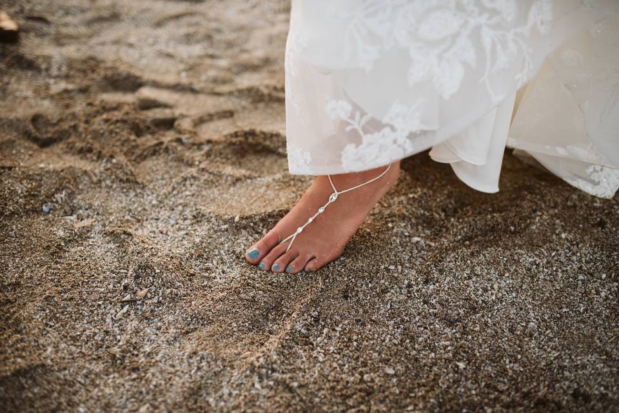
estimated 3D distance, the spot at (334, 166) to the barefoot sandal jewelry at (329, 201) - 99 mm
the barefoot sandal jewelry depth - 672 mm
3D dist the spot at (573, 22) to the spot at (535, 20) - 56 mm
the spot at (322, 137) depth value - 577 mm
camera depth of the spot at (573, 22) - 590 mm
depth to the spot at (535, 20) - 562 mm
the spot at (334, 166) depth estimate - 580 mm
